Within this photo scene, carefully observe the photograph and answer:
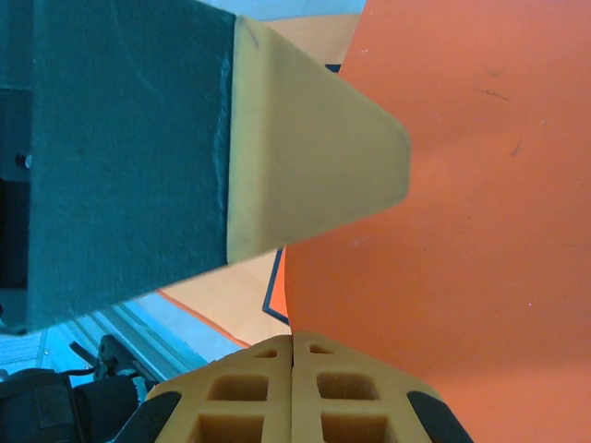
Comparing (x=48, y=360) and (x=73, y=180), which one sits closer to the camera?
(x=73, y=180)

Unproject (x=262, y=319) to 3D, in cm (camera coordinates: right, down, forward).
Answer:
(-2.6, 8.5, 30.8)

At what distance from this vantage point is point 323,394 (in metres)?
0.073

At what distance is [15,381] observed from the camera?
0.326 metres

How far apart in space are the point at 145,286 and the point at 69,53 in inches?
1.34

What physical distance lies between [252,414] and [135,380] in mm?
413

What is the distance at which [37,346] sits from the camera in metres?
0.623

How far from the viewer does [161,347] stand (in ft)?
1.330

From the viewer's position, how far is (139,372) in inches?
16.22

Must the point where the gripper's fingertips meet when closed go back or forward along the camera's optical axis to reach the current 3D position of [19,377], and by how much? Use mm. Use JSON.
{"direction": "forward", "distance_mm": 240}

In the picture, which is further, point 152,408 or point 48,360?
point 48,360

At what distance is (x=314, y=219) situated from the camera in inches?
2.38

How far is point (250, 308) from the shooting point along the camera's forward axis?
1.037 feet

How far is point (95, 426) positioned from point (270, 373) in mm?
374

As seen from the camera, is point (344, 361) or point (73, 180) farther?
point (344, 361)

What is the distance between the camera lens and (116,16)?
0.050m

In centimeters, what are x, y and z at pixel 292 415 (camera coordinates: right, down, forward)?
(0.0, 3.1, 5.7)

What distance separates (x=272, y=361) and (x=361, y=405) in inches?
0.88

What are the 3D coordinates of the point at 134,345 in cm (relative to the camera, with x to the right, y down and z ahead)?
(-19.0, 15.1, 43.1)

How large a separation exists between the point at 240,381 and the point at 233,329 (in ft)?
0.878

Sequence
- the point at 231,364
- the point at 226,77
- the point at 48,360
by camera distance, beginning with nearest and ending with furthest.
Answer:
the point at 226,77, the point at 231,364, the point at 48,360

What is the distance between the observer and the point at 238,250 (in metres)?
0.053

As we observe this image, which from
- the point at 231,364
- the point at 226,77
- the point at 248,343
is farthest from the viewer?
the point at 248,343

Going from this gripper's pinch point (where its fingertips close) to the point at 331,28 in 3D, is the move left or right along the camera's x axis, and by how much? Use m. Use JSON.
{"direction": "right", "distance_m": 0.030}

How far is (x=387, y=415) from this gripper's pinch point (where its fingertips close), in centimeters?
3.8

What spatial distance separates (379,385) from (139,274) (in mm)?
47

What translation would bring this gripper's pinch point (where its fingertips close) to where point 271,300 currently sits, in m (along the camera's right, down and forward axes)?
(-0.014, 0.015, 0.125)
